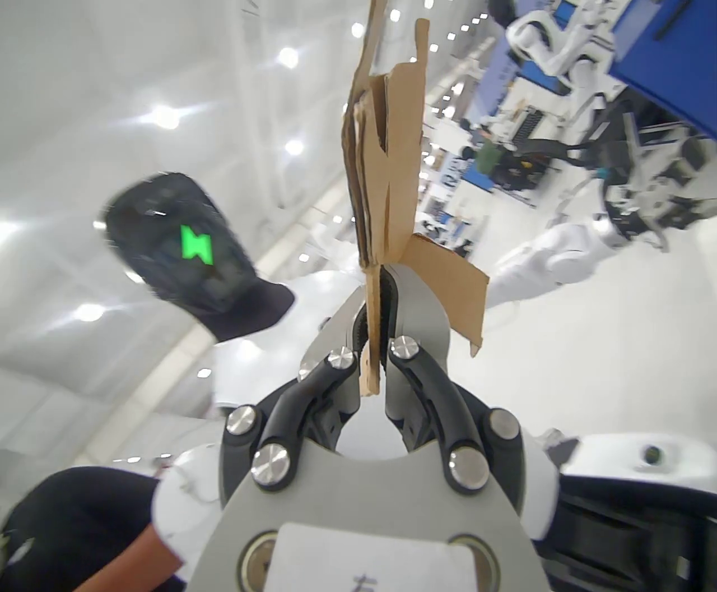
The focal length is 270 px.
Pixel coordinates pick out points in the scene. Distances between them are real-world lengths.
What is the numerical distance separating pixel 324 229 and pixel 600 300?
197.00 inches

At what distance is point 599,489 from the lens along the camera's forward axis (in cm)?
69.3

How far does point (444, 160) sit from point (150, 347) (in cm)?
706.6

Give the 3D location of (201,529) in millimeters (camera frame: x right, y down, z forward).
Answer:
(-192, 284, 298)

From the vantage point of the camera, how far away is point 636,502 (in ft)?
1.985

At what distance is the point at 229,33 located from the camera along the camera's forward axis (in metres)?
3.378

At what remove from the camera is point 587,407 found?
1.295 metres

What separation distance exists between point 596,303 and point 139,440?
6632 mm

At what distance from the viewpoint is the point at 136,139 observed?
329.1 centimetres

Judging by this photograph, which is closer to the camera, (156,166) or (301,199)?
(156,166)

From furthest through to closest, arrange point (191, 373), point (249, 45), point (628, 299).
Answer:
point (191, 373), point (249, 45), point (628, 299)

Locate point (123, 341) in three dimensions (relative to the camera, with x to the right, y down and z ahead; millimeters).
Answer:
(-4198, 919, 4474)

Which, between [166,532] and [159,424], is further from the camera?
[159,424]

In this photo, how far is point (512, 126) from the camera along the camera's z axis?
13.437 feet

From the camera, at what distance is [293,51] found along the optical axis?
13.040ft

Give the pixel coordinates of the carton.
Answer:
(386, 168)

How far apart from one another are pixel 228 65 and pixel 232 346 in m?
4.840

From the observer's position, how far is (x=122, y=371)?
15.450 ft
